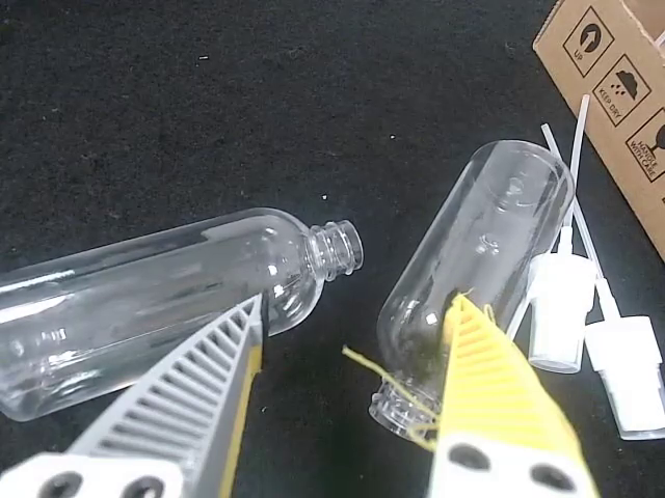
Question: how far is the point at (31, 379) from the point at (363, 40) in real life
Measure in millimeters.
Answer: Around 217 millimeters, point to point.

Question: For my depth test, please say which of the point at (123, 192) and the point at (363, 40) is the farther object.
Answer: the point at (363, 40)

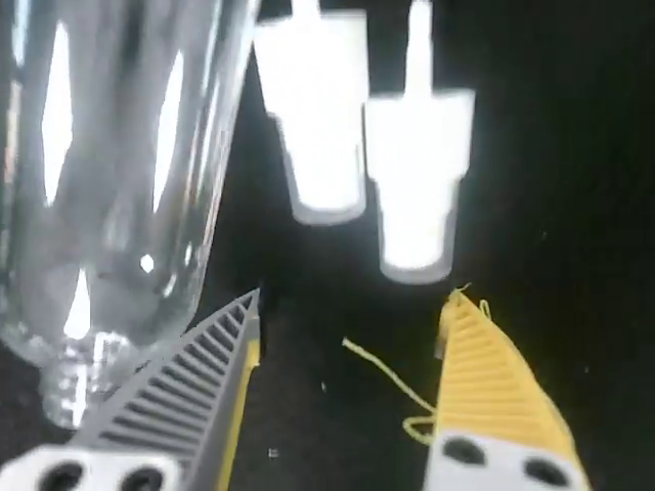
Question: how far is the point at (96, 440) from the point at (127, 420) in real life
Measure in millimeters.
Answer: Around 6 millimeters, point to point.

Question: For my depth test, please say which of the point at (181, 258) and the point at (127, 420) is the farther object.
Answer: the point at (181, 258)

